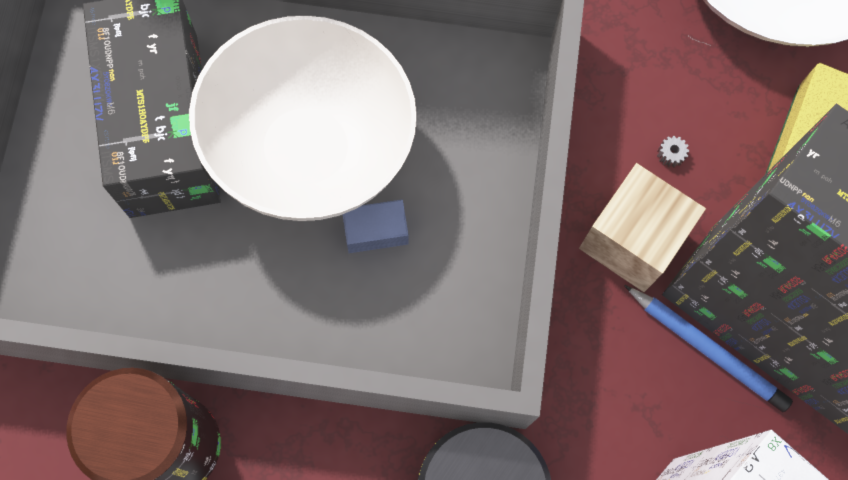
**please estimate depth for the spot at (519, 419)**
~65.5 cm

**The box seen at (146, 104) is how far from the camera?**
~67.9 cm

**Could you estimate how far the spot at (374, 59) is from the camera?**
~70.5 cm

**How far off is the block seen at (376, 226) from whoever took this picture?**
~70.7 cm

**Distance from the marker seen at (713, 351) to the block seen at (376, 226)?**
~24.2 cm

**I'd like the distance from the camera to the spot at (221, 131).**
~69.9 cm

